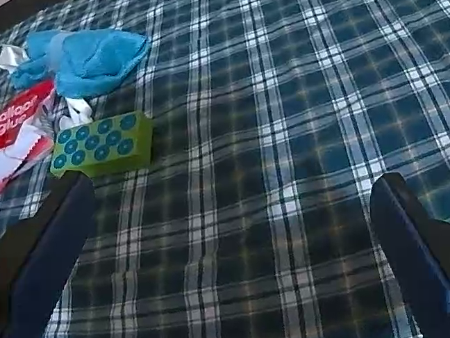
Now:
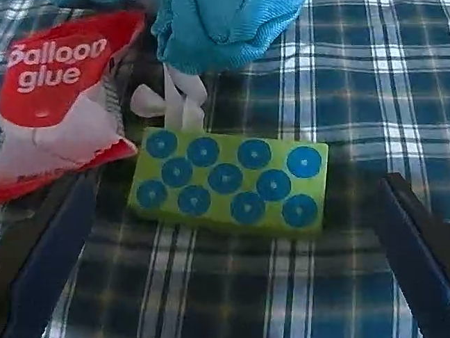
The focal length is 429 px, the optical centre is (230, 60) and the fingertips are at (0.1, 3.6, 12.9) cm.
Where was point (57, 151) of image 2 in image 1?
[15, 156]
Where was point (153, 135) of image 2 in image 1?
[60, 133]
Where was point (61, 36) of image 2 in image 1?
[16, 102]
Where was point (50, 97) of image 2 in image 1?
[12, 132]
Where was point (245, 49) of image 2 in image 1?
[104, 78]
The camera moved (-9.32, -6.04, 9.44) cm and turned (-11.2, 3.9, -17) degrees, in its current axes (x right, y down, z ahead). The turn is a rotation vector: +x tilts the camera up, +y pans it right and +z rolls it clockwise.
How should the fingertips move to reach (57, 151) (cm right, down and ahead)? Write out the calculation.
Match in image 1: (15, 156)
Lens distortion: large, but it has little effect on this depth
With the camera's turn undone = (15, 156) rotated by (11.2, -3.9, 17) degrees = (-27, 1)
Parallax in y = 1 - 151 = -150 px
Pixels from centre = 1 - 60 = -59 px
Depth = (focal length * move down - pixels from centre * move ahead) / parallax = (429 * (-6.04) - (-59) * 9.44) / (-150) = (-2591.16 - (-556.96)) / (-150) = -2034.2 / (-150) = 13.6 cm
Right of the camera ~ -5.9 cm
Down from the camera ~ 3.1 cm
From the fingertips = (right, down, depth) - fingertips = (-5.9, 3.1, 13.6) - (0.1, 3.6, 12.9) = (-6.0, -0.5, 0.7) cm
Between the fingers? no
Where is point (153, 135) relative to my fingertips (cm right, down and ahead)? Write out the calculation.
Match in image 1: (60, 133)
Lens distortion: large, but it has little effect on this depth
With the camera's turn undone = (60, 133) rotated by (11.2, -3.9, 17) degrees = (24, -8)
Parallax in y = -8 - 135 = -143 px
Pixels from centre = -8 - 60 = -68 px
Depth = (focal length * move down - pixels from centre * move ahead) / parallax = (429 * (-6.04) - (-68) * 9.44) / (-143) = (-2591.16 - (-641.92)) / (-143) = -1949.24 / (-143) = 13.6 cm
Right of the camera = (x - centre x) * depth / focal length = (153 - 230) * 13.6 / 429 = -2.4 cm
Down from the camera = (y - centre y) * depth / focal length = (135 - 60) * 13.6 / 429 = 2.4 cm
From the fingertips = (right, down, depth) - fingertips = (-2.4, 2.4, 13.6) - (0.1, 3.6, 12.9) = (-2.5, -1.2, 0.7) cm
Between the fingers? maybe
